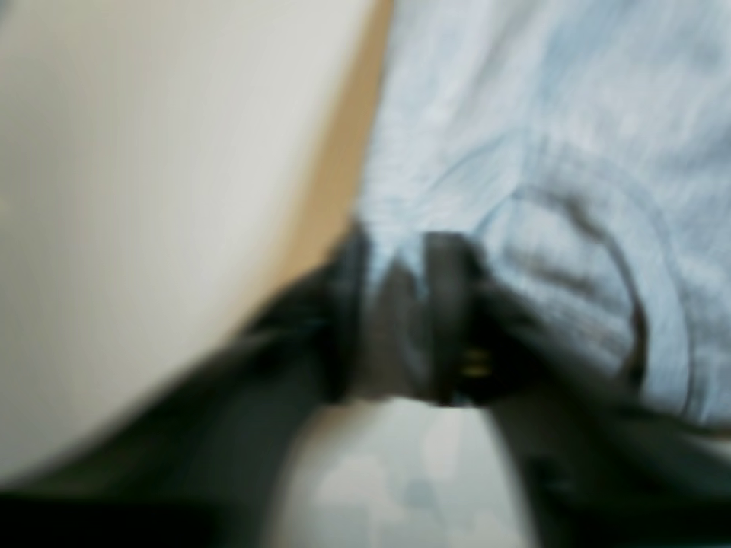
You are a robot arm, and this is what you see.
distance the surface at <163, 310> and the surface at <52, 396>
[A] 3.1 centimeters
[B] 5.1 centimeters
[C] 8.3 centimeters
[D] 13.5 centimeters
C
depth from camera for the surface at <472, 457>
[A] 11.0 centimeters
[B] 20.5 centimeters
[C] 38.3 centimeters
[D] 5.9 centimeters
B
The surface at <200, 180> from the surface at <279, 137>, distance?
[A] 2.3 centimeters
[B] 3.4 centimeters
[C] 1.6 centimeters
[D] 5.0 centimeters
D
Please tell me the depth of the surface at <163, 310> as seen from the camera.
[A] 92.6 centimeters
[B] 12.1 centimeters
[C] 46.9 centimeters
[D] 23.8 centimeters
D
